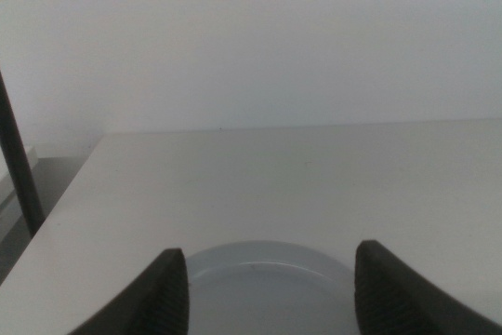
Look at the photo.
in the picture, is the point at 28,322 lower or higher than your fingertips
Lower.
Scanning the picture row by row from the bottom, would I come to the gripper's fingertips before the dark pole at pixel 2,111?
Yes.
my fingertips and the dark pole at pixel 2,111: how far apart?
376 mm.
